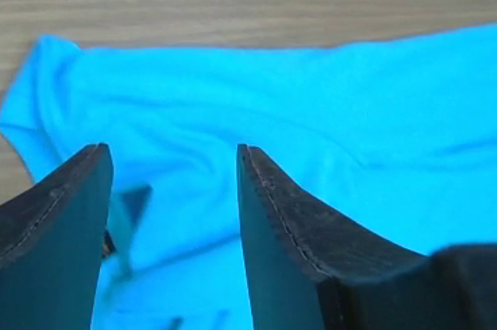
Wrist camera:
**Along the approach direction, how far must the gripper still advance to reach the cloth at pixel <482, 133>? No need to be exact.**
18 cm.

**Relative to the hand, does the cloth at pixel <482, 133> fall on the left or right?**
Right.

